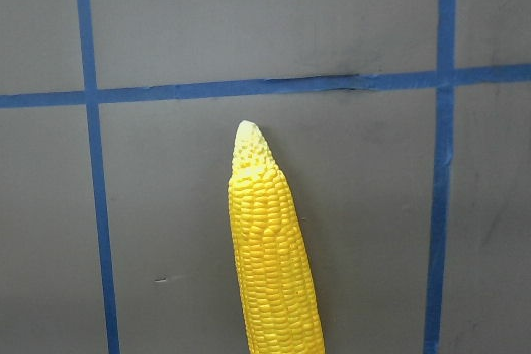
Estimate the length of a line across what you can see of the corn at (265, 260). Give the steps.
Physical size ≈ 4.5 cm
Opposite edges: (236, 265), (306, 253)
Size in the image = √((306 - 236)² + (265 - 253)²) = 71 px
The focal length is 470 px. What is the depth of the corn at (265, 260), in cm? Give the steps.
Depth = focal length · physical size / size in the image = 470 · 4.5 / 71 = 29.8 cm
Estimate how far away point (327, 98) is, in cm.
30.5
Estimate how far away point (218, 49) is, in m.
0.314
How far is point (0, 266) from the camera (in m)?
0.391
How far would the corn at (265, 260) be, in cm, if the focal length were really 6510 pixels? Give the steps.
Depth = focal length · physical size / size in the image = 6510 · 4.5 / 71 = 412.6 cm
